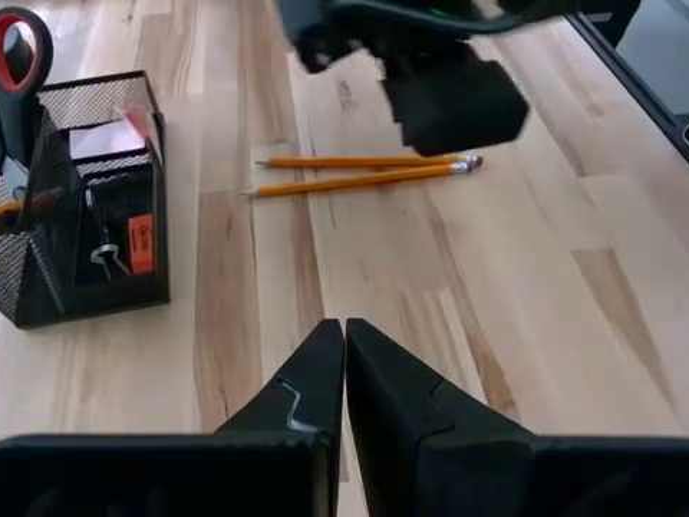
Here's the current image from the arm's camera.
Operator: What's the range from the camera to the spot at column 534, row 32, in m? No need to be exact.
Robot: 0.52 meters.
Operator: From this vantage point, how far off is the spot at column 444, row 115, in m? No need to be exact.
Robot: 0.25 meters.
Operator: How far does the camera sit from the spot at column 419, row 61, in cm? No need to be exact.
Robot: 27 centimeters.
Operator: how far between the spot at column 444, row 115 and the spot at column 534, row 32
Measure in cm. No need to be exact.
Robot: 36 centimeters.
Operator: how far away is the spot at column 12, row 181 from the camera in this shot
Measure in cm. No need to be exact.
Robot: 27 centimeters.
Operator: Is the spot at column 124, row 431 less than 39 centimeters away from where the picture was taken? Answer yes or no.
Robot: Yes.
